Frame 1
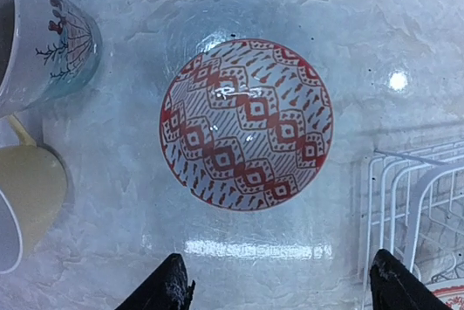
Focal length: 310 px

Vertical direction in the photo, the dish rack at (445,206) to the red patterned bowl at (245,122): up.
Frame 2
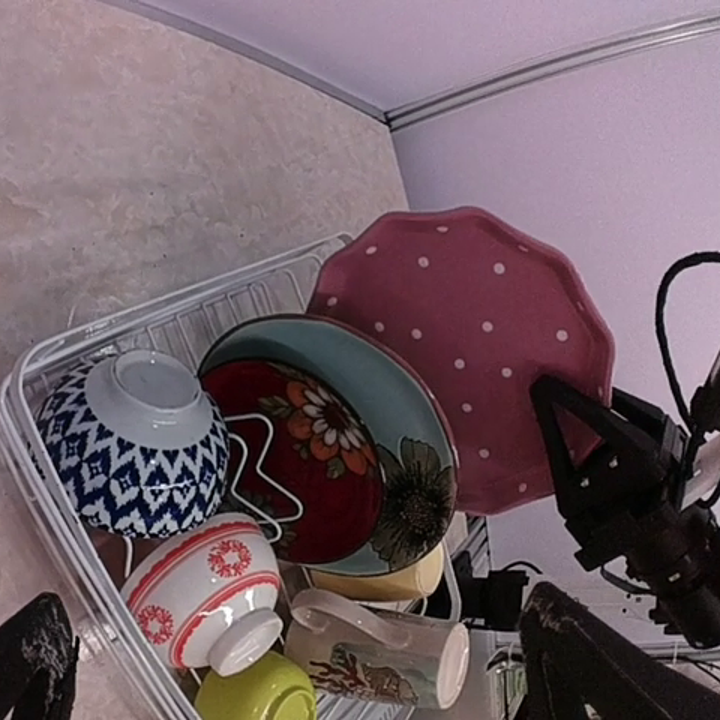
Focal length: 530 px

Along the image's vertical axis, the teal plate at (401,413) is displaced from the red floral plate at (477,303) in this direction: down.
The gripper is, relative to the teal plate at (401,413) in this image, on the left.
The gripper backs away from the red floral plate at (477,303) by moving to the left.
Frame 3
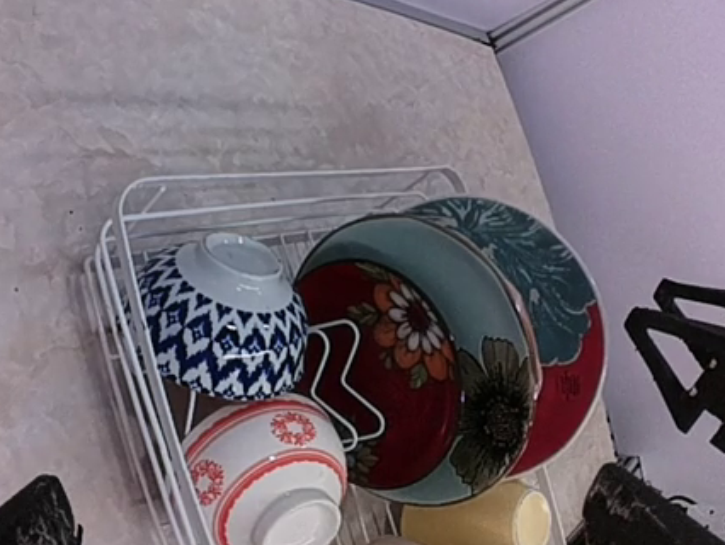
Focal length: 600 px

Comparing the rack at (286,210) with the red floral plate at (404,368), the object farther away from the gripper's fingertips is the rack.
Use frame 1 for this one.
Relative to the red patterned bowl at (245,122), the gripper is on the right.
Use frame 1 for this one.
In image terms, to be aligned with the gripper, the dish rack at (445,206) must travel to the left.
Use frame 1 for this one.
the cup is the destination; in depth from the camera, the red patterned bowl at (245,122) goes closer
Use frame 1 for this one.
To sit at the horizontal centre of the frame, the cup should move right.
